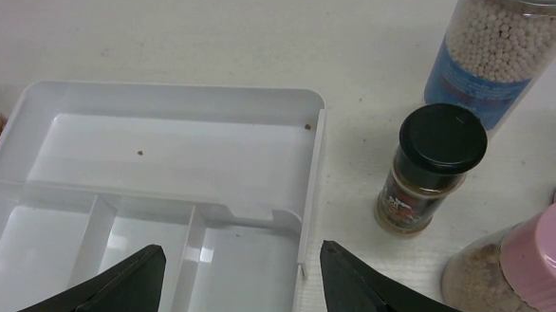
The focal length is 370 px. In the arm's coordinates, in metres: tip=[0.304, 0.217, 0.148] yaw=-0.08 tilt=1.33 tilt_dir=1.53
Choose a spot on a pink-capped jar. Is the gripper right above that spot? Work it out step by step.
Pink-capped jar: at (500, 280)
Where the gripper would land: (279, 309)
Offset right in the picture ≈ 0.119 m
Offset up in the picture ≈ -0.003 m
Picture right, in the arm's axes = (cos(yaw), sin(yaw)) = (cos(-0.08), sin(-0.08)) = (0.997, -0.080)
Picture up, in the arm's axes = (-sin(yaw), cos(yaw)) = (0.080, 0.997)
Move = offset right × picture right + offset up × picture up = 0.119 × (0.997, -0.080) + (-0.003) × (0.080, 0.997) = (0.118, -0.013) m
Goal = tip + move = (0.304, 0.217) + (0.118, -0.013) = (0.422, 0.204) m
Length of the move = √(0.118² + (-0.013)²) = 0.119 m
Lined up (within 0.02 m)? 0.119 ≥ 0.02, so no
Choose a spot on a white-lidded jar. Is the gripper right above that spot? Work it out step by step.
White-lidded jar: at (497, 47)
Where the gripper would land: (279, 309)
Offset right in the picture ≈ 0.131 m
Offset up in the picture ≈ 0.108 m
Picture right, in the arm's axes = (cos(yaw), sin(yaw)) = (cos(-0.08), sin(-0.08)) = (0.997, -0.080)
Picture up, in the arm's axes = (-sin(yaw), cos(yaw)) = (0.080, 0.997)
Move = offset right × picture right + offset up × picture up = 0.131 × (0.997, -0.080) + 0.108 × (0.080, 0.997) = (0.139, 0.097) m
Goal = tip + move = (0.304, 0.217) + (0.139, 0.097) = (0.443, 0.314) m
Length of the move = √(0.139² + 0.097²) = 0.169 m
Lined up (within 0.02 m)? 0.169 ≥ 0.02, so no
